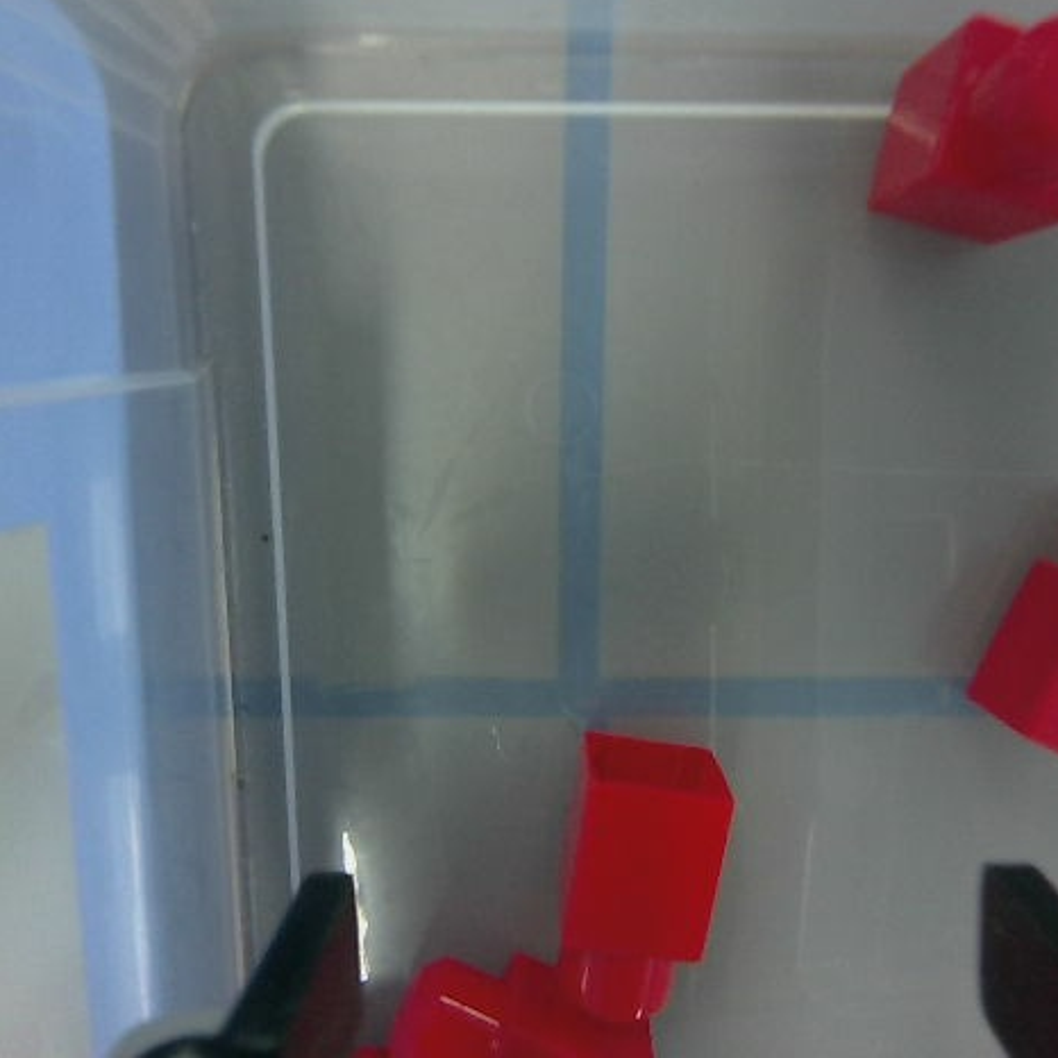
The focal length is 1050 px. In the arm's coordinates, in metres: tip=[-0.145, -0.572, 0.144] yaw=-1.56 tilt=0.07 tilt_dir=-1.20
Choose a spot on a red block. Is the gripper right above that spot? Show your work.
Red block: at (645, 843)
Where the gripper would land: (600, 687)
Gap right in the image: about 0.008 m
Gap up in the image: about -0.028 m
Image right, in the arm's axes = (cos(yaw), sin(yaw)) = (cos(-1.56), sin(-1.56)) = (0.011, -1.000)
Image up, in the arm's axes = (-sin(yaw), cos(yaw)) = (1.000, 0.011)
Move = gap right * image right + gap up * image up = 0.008 * (0.011, -1.000) + (-0.028) * (1.000, 0.011) = (-0.028, -0.008) m
New position = tip + move = (-0.145, -0.572) + (-0.028, -0.008) = (-0.173, -0.580) m
Length of the move = sqrt((-0.028)^2 + (-0.008)^2) = 0.029 m
Lined up (within 0.02 m)? 0.029 >= 0.02, so no
